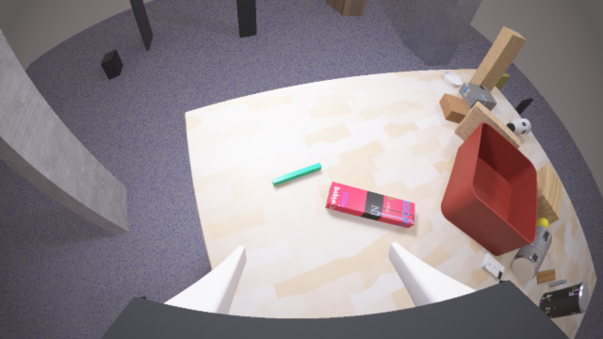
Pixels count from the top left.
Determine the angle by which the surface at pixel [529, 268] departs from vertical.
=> 1°.
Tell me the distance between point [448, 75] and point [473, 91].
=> 11.6 centimeters.
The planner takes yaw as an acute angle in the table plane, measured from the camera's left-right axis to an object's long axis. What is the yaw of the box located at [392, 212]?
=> 15°.
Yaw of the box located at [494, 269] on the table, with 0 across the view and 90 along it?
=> 39°.
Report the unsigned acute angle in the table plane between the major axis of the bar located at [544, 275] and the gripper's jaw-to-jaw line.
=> 9°.
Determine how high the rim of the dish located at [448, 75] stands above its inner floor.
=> 1.0 centimeters.
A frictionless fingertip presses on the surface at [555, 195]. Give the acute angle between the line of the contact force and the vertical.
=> 0°.
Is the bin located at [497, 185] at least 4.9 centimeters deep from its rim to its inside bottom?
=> Yes.
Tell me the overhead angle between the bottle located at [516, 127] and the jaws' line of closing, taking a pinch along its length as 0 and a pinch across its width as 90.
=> 12°.
